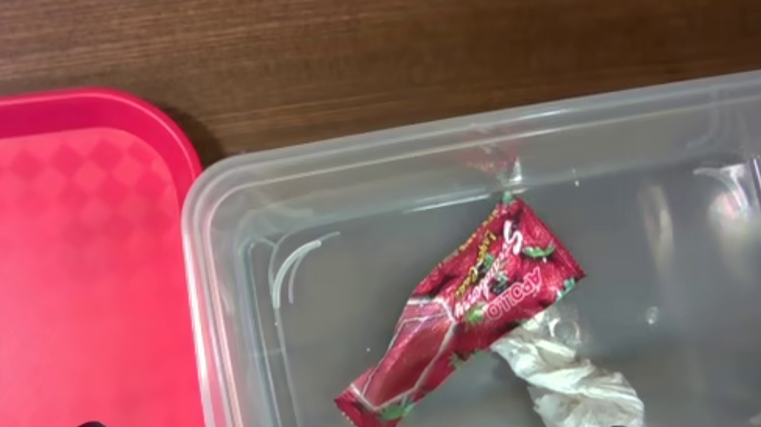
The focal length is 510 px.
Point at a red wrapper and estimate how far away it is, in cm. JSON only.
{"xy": [462, 331], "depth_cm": 24.1}
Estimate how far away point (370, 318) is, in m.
0.252
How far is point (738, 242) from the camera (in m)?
0.292
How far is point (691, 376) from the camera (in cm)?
28.0
